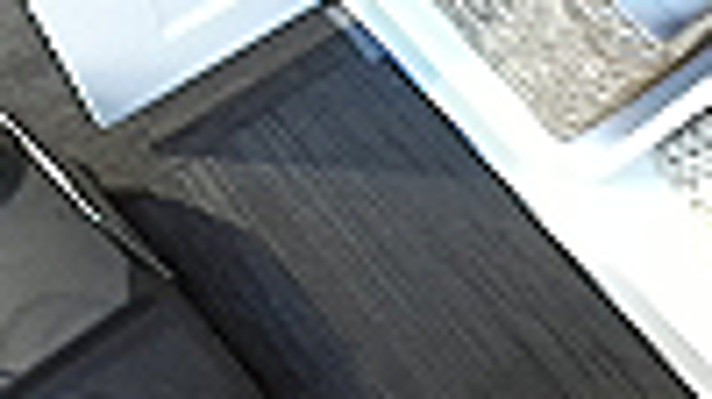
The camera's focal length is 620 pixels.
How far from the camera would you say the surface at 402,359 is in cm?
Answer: 75.2
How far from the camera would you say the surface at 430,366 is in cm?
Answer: 75.2
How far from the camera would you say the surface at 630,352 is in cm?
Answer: 77.8
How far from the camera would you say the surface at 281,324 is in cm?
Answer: 75.2
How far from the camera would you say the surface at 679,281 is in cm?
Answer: 71.7
